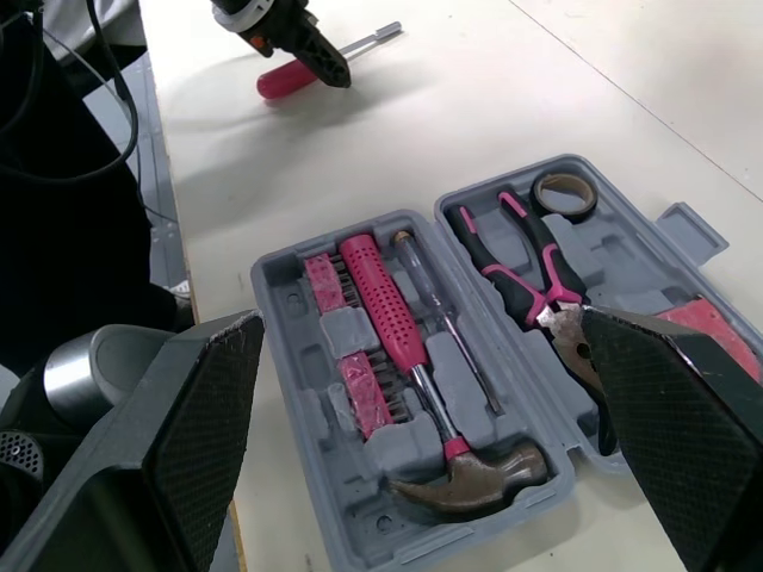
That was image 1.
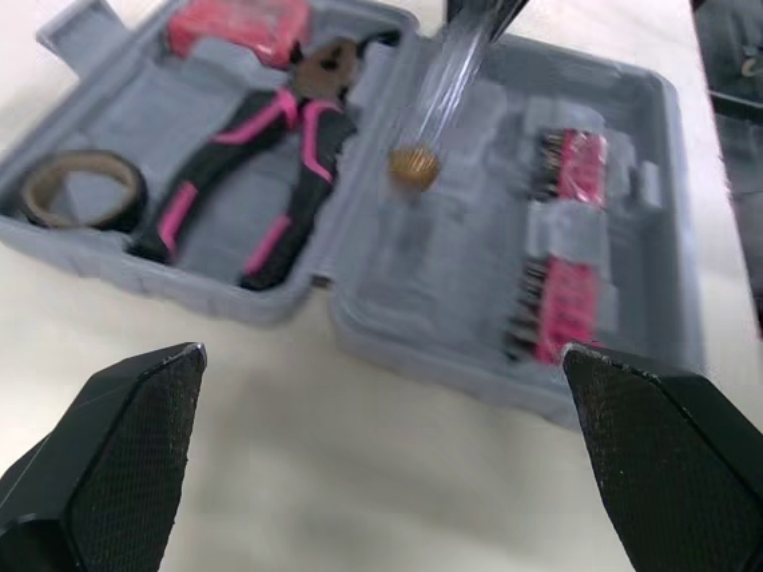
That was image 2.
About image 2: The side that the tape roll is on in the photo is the left.
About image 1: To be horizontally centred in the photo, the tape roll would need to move left.
